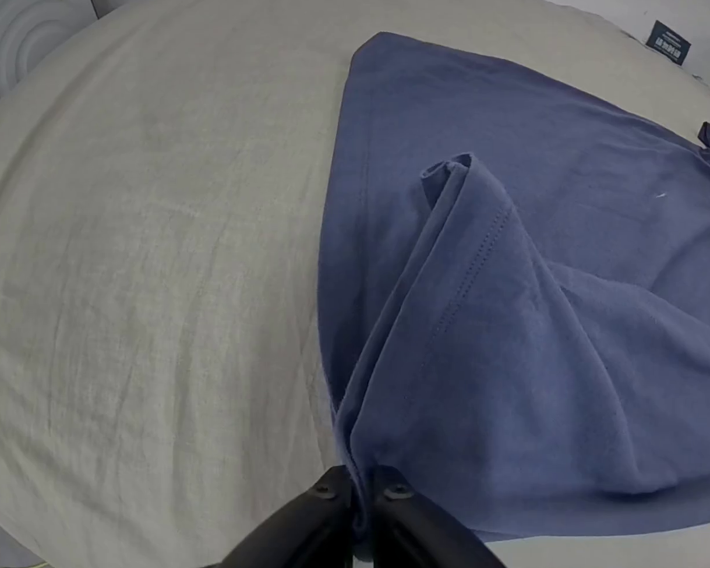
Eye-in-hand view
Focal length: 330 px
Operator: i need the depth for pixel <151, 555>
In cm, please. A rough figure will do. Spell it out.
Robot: Eight centimetres
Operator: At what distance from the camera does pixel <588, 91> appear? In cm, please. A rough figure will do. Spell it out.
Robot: Twenty-five centimetres
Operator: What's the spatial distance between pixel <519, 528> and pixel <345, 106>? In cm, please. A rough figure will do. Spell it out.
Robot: Twenty-five centimetres
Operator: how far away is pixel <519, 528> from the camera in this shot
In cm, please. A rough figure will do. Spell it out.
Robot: Ten centimetres
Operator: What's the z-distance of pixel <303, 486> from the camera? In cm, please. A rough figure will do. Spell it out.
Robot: Ten centimetres
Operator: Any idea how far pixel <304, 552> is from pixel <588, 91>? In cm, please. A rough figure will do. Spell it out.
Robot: Forty-one centimetres
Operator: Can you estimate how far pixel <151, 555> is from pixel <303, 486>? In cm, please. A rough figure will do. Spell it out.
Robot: Seven centimetres
